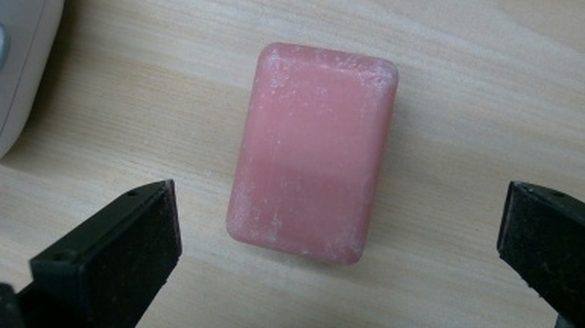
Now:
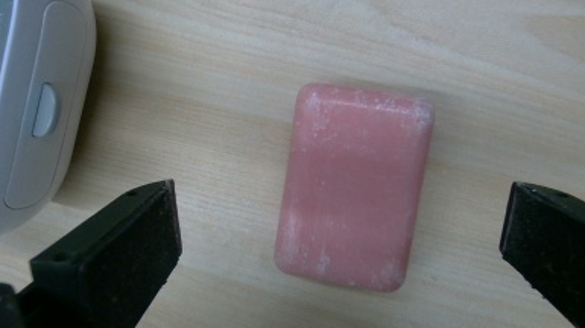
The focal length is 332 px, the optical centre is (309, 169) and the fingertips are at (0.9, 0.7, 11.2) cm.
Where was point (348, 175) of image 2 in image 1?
[305, 134]
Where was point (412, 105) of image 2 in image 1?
[374, 64]
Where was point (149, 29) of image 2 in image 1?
out of view
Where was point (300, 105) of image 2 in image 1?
[260, 62]
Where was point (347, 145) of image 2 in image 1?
[305, 103]
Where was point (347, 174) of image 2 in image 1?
[303, 133]
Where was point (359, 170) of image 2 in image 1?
[316, 130]
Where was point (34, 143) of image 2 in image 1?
out of view
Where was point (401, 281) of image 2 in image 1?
[358, 253]
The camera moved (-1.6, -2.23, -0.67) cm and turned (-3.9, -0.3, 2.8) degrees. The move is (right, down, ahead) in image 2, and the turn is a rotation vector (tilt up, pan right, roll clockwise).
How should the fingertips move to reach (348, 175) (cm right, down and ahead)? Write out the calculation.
Match in image 1: (305, 134)
Lens distortion: small
Without the rotation = (305, 134) rotated by (3.9, 0.3, -2.8) degrees = (304, 111)
Shift in y = 111 - 175 = -64 px
Pixels from centre = 111 - 169 = -58 px
Depth = (focal length * move down - pixels from centre * move ahead) / shift = (332 * (-2.23) - (-58) * (-0.67)) / (-64) = (-740.36 - 38.86) / (-64) = -779.22 / (-64) = 12.2 cm
Right of the camera = (x - centre x) * depth / focal length = (348 - 309) * 12.2 / 332 = 1.4 cm
Down from the camera = (y - centre y) * depth / focal length = (175 - 169) * 12.2 / 332 = 0.2 cm
From the fingertips = (right, down, depth) - fingertips = (1.4, 0.2, 12.2) - (0.9, 0.7, 11.2) = (0.5, -0.5, 1.0) cm
If I closed now, would that point be between the fingertips? maybe
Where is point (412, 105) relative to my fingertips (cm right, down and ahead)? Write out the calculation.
Match in image 1: (374, 64)
Lens distortion: small
Without the rotation = (374, 64) rotated by (3.9, 0.3, -2.8) degrees = (372, 35)
Shift in y = 35 - 105 = -70 px
Pixels from centre = 35 - 169 = -134 px
Depth = (focal length * move down - pixels from centre * move ahead) / shift = (332 * (-2.23) - (-134) * (-0.67)) / (-70) = (-740.36 - 89.78) / (-70) = -830.14 / (-70) = 11.9 cm
Right of the camera = (x - centre x) * depth / focal length = (412 - 309) * 11.9 / 332 = 3.7 cm
Down from the camera = (y - centre y) * depth / focal length = (105 - 169) * 11.9 / 332 = -2.3 cm
From the fingertips = (right, down, depth) - fingertips = (3.7, -2.3, 11.9) - (0.9, 0.7, 11.2) = (2.8, -3.0, 0.7) cm
If I closed now, would that point be between the fingertips? no
